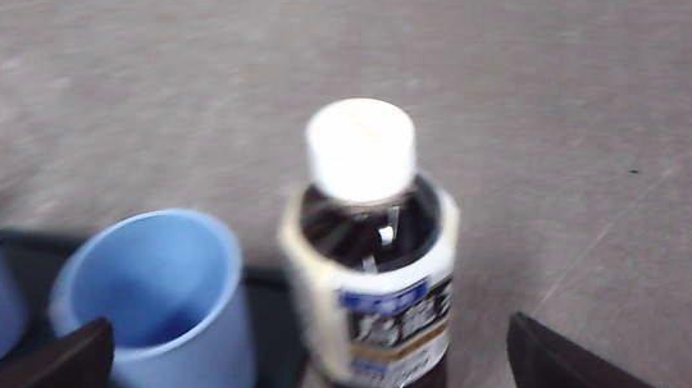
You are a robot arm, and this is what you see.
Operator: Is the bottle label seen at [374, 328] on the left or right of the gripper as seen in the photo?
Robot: right
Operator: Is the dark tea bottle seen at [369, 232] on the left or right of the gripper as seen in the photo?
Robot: right
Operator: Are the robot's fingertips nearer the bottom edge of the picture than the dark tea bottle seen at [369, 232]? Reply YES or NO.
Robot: YES
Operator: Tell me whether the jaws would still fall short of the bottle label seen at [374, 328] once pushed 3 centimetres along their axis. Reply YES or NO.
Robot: YES
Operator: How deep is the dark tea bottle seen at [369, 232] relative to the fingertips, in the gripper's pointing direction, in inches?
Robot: 2.3
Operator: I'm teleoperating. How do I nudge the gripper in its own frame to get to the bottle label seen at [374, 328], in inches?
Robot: 0.8 to the right, 1.6 down, 2.4 forward
